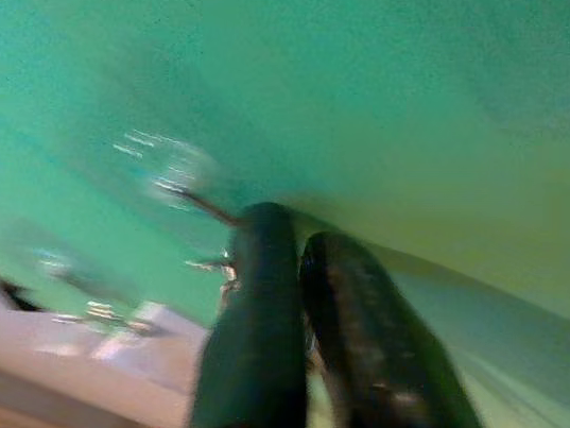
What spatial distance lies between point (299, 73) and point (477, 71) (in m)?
0.027

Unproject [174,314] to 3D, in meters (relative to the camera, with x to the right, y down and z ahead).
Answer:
(-0.049, 0.045, 0.190)

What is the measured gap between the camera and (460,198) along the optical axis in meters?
0.085

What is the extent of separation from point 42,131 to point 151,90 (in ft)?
0.124

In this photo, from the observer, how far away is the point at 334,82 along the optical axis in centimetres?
7.2

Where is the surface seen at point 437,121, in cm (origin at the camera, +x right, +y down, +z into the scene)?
(2.5, -1.5, 7.2)

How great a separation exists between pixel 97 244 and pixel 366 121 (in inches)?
4.54

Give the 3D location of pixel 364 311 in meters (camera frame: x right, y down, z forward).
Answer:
(0.013, 0.015, 0.068)

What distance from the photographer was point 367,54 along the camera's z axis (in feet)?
0.217

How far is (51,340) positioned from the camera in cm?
25.9

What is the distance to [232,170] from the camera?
3.78 inches

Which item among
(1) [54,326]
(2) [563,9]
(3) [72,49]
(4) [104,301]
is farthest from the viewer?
(1) [54,326]

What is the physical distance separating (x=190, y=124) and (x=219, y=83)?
0.014 metres

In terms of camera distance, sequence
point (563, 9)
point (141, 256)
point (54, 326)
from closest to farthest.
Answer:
point (563, 9) → point (141, 256) → point (54, 326)

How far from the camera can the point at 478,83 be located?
2.57 inches

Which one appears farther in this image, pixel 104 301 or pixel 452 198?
pixel 104 301

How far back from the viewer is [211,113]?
0.084 metres

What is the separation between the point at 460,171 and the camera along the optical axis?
7.9cm

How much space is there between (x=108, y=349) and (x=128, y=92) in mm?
157

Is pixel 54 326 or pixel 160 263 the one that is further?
pixel 54 326

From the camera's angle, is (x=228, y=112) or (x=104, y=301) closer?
(x=228, y=112)

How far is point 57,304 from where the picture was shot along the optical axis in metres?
0.236

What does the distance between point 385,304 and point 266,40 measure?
4.6 centimetres
